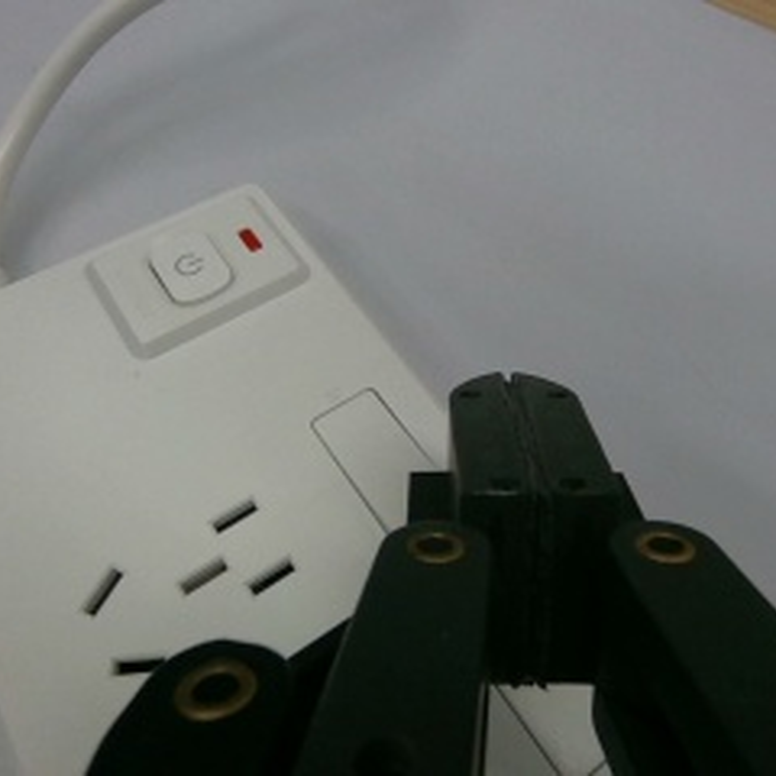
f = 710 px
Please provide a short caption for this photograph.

Black gripper above a white power strip

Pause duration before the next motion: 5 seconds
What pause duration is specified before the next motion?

5 seconds

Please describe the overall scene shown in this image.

A white power strip with slotted sockets, a switch and a small red indicator rests on a pale surface. A white cable curves away at the upper left. A black gripper with its jaws together extends into view from the lower part of the image.

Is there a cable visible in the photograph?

Yes, there is.

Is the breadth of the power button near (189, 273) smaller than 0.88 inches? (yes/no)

Yes.

